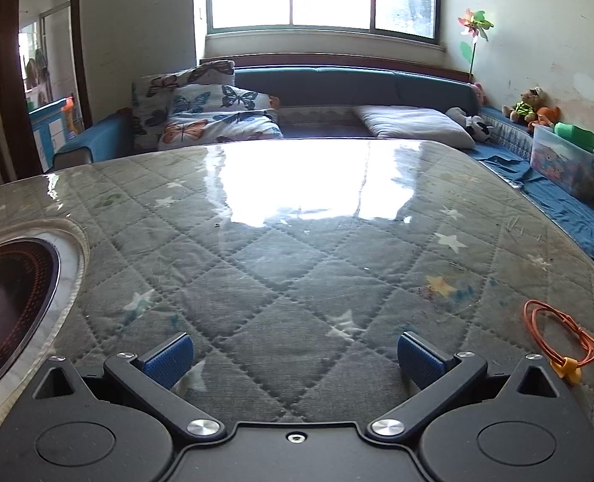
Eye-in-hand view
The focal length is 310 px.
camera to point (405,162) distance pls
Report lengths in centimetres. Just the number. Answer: 39.0
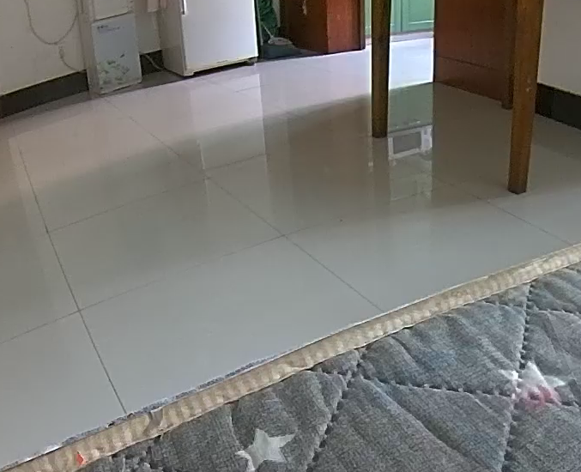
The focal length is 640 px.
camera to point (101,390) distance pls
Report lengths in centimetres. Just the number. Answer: 133.5
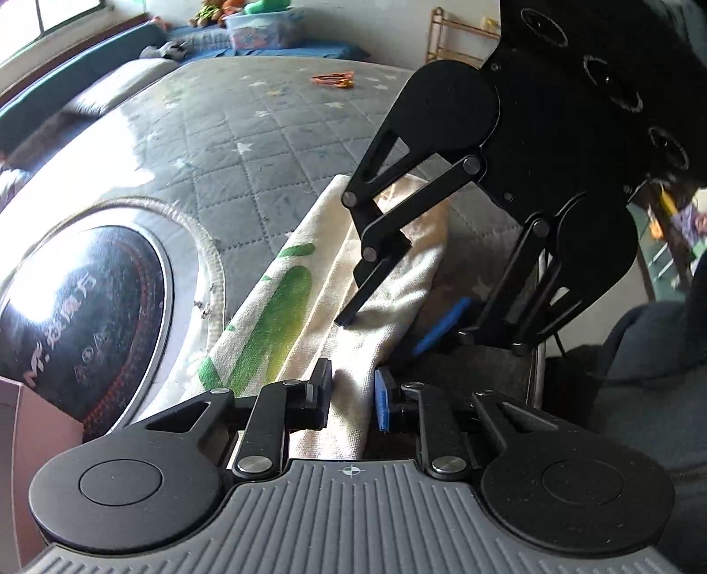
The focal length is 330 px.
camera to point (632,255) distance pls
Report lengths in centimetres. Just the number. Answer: 10.3
